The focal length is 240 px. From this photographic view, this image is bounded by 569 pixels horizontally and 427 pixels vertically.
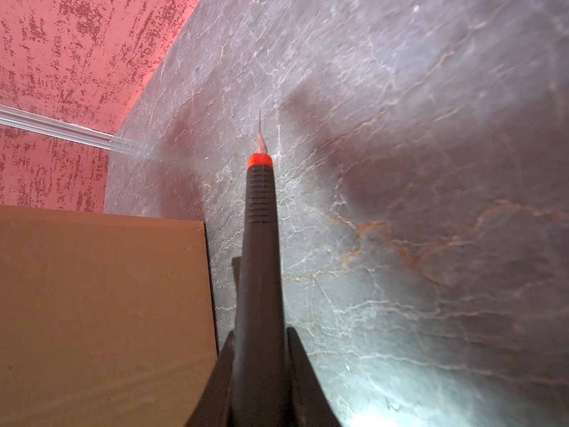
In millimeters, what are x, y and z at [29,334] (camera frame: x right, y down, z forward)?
(-151, 67, 127)

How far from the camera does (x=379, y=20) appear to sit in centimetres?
13.2

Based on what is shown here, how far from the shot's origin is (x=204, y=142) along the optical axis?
0.254 m

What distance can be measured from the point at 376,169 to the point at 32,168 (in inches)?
33.69

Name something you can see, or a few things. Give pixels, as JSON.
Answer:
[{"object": "black-handled knife", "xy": [261, 222]}]

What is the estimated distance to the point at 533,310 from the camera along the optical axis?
0.089m

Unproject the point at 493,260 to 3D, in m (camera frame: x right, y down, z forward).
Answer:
(0.074, 0.016, 0.096)

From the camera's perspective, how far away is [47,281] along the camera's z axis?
0.138 metres

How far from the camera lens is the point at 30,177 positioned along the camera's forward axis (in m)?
0.566

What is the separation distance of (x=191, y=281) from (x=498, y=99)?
222mm

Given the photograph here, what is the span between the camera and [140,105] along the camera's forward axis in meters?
0.457

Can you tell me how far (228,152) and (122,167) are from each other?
1.429ft

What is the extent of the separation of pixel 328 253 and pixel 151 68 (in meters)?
0.514

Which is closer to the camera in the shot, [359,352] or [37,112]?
[359,352]

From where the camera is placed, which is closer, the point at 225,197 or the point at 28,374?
the point at 28,374

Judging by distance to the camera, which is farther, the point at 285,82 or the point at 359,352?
the point at 285,82

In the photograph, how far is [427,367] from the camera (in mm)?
106

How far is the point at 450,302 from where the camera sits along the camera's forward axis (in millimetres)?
103
